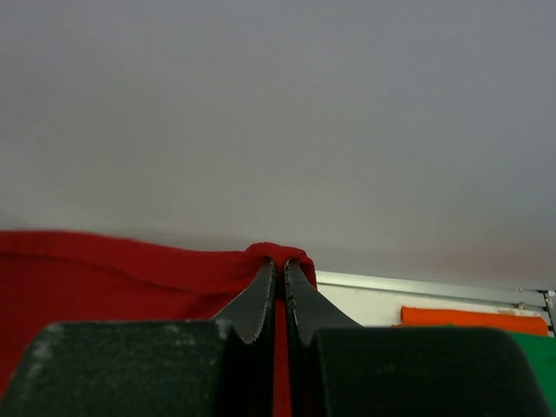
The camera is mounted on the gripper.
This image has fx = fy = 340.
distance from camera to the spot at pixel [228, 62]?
27.8 centimetres
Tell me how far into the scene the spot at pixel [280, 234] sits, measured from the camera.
50.3 centimetres
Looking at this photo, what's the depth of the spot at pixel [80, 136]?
38.3 centimetres
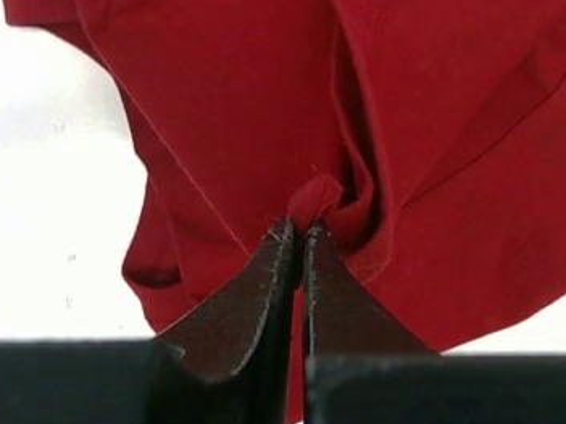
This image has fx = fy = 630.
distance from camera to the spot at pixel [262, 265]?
12.9 centimetres
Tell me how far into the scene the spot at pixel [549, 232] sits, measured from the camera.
28.9 centimetres
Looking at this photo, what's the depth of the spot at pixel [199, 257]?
28.4 centimetres
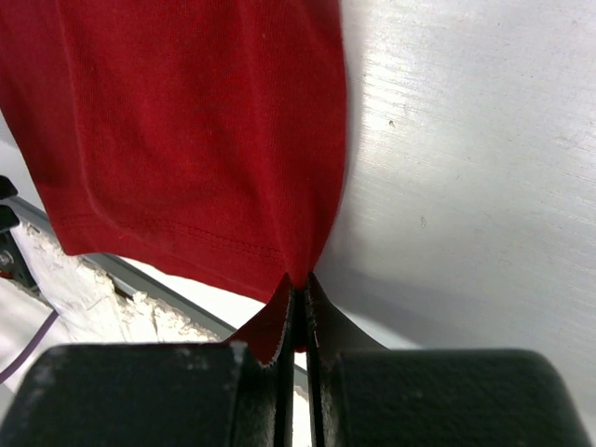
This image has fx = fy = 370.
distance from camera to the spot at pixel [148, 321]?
23.8 centimetres
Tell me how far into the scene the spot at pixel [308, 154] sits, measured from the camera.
11.7 centimetres
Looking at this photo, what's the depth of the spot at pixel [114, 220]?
17.8 centimetres
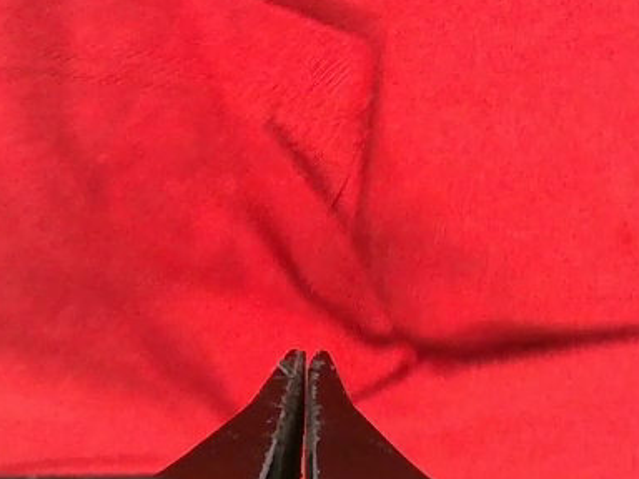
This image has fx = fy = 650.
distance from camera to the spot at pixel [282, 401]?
11.7 centimetres
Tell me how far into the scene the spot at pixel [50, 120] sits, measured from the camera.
16.4 centimetres
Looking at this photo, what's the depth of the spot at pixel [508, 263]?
16.9 centimetres
